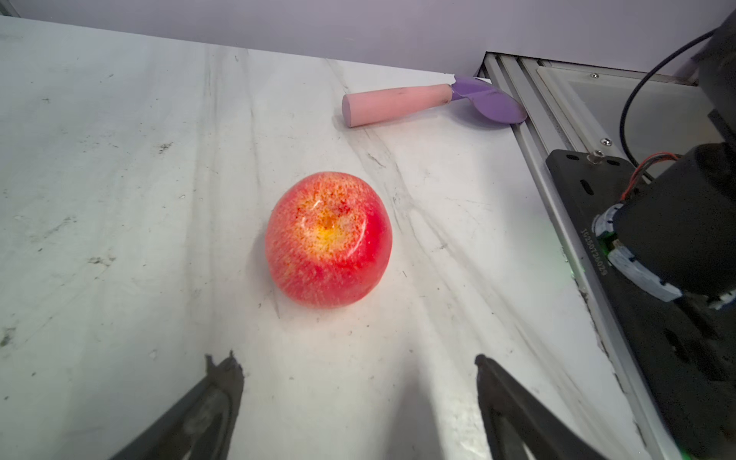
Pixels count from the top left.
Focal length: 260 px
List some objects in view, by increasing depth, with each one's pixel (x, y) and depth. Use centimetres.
- red apple: [328, 239]; 10.4 cm
- purple spoon: [358, 109]; 22.4 cm

